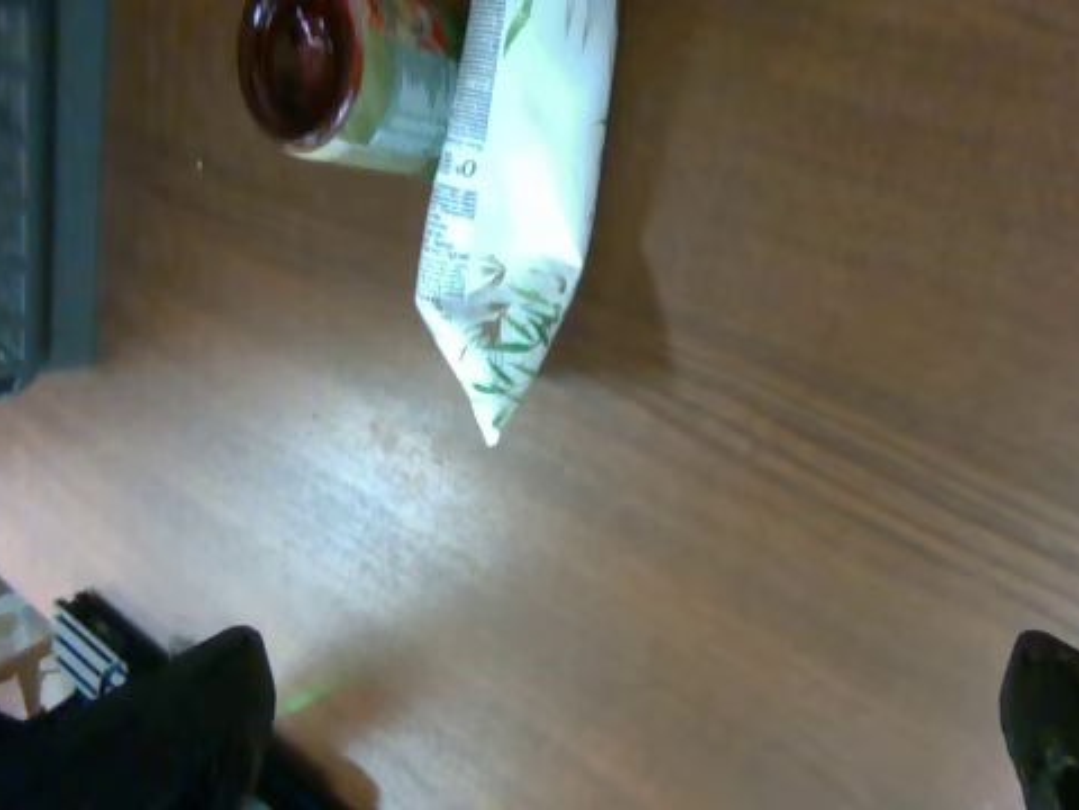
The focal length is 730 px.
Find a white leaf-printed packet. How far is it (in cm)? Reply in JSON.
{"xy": [518, 176], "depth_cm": 26.7}
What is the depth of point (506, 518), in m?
0.349
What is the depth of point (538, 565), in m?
0.345
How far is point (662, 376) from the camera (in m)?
0.297
